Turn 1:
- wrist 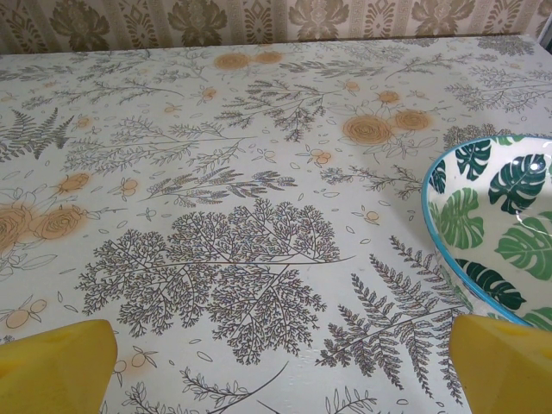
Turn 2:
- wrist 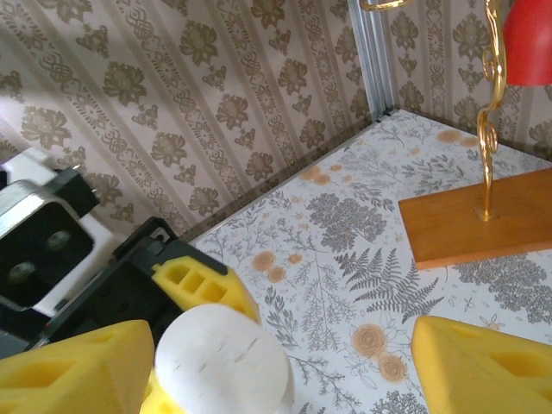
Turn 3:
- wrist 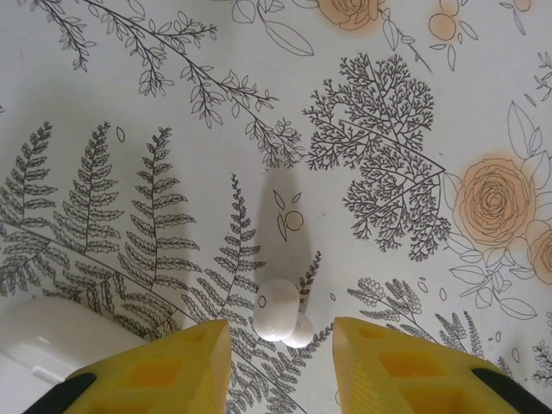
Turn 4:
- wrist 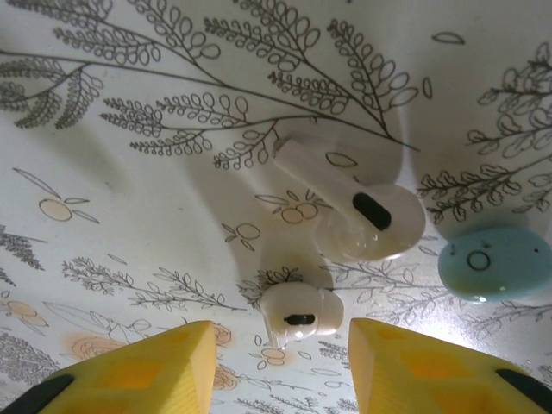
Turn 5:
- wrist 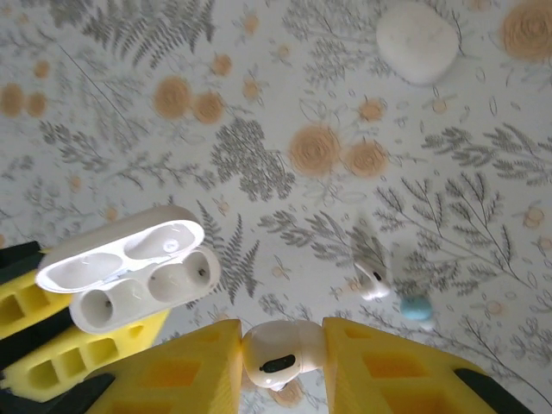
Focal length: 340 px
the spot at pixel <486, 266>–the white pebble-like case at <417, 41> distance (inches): 6.4
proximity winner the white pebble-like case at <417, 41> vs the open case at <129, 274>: open case
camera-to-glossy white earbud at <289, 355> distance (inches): 3.2
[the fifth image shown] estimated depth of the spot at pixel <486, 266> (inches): 9.3
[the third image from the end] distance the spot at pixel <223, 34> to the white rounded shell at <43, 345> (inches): 4.5
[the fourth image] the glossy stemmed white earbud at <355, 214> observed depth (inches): 2.3
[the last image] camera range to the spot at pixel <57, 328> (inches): 5.6
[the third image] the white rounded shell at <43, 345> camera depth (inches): 3.6
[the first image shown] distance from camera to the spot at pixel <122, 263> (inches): 8.1
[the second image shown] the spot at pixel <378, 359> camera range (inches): 15.3
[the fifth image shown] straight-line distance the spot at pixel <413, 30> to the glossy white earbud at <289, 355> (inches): 9.1
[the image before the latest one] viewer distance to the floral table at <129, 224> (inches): 3.5
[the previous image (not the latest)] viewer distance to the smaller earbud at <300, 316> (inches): 3.5
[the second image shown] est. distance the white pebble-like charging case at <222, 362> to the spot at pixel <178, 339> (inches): 0.9
